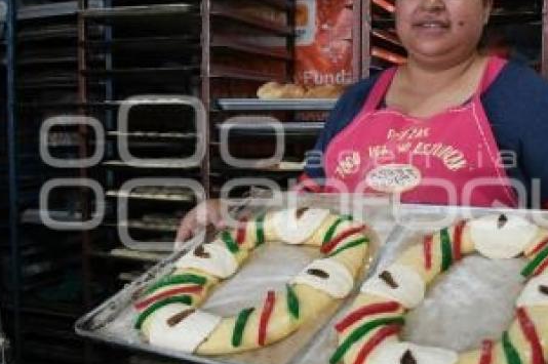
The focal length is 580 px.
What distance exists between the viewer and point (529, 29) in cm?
252

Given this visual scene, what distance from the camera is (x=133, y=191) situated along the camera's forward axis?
280 cm

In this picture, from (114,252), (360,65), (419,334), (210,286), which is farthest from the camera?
(114,252)

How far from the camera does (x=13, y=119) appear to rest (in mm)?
3295

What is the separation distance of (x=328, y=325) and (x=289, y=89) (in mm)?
1487

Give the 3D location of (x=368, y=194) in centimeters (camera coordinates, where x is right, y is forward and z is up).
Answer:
(24, 147, -3)

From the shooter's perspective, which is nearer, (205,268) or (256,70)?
(205,268)

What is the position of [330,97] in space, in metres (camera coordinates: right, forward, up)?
(0.23, 2.34, 0.34)

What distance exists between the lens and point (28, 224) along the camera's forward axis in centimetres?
368

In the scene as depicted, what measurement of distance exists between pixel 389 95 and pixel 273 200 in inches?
17.0

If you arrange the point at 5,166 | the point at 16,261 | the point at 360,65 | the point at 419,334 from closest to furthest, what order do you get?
the point at 419,334 < the point at 360,65 < the point at 16,261 < the point at 5,166

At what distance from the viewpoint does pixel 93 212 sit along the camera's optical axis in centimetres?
286

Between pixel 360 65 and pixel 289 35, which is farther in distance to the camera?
pixel 289 35

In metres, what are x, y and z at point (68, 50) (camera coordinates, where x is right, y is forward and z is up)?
(-1.06, 3.12, 0.68)

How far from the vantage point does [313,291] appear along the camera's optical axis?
4.02 ft

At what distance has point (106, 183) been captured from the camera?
113 inches

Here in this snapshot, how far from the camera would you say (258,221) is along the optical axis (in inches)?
60.4

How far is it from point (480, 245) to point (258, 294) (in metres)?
0.51

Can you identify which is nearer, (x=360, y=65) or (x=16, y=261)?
(x=360, y=65)

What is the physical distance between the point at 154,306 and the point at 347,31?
6.77 ft

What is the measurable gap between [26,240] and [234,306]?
273 centimetres

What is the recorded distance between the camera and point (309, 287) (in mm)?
1231

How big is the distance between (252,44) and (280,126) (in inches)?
31.0
